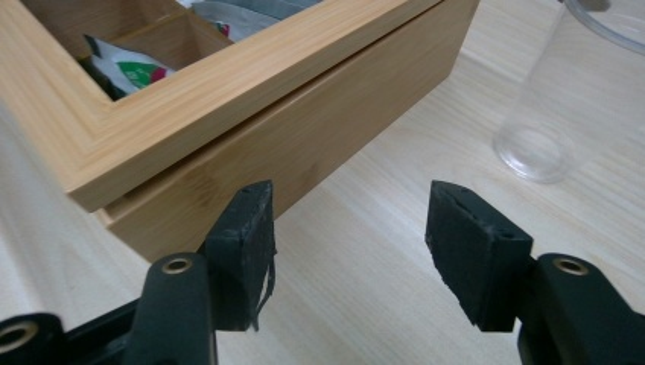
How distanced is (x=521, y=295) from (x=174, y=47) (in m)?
0.174

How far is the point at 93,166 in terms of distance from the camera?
0.088 meters

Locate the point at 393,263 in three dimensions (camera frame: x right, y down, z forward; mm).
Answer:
(37, 42, 170)

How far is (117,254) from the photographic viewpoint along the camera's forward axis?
172 millimetres

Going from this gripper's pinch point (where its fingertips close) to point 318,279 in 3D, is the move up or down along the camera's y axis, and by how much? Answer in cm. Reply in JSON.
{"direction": "down", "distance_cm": 4.0}

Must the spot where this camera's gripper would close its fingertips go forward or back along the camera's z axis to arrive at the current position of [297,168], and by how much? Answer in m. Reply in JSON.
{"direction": "forward", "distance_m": 0.052}

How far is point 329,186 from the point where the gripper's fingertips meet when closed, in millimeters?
84

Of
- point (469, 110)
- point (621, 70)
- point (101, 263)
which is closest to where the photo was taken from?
point (621, 70)

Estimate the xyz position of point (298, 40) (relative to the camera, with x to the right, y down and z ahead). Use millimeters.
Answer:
(-8, -54, 124)

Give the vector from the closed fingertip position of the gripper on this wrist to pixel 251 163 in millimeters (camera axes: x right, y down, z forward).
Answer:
(-37, -16, 21)

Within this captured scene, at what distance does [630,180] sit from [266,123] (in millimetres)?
223

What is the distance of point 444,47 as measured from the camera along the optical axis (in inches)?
8.20

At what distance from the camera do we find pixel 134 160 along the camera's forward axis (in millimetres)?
92

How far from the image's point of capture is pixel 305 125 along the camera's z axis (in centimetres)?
14.6

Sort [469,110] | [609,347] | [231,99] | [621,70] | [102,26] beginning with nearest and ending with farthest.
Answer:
1. [609,347]
2. [231,99]
3. [621,70]
4. [102,26]
5. [469,110]

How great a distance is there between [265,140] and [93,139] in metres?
0.057

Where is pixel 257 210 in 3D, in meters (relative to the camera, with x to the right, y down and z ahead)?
(-0.015, 0.007, 0.081)

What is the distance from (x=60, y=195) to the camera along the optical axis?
0.627ft

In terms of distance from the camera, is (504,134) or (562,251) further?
(504,134)

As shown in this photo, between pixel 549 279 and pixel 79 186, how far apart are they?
11.0 centimetres

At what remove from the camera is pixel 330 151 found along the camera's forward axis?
0.181m

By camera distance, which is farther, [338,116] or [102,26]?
[102,26]

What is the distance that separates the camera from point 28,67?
0.110m

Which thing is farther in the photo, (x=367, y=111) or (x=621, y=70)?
(x=367, y=111)

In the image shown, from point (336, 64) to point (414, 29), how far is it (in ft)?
0.176

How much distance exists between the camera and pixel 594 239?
0.584ft
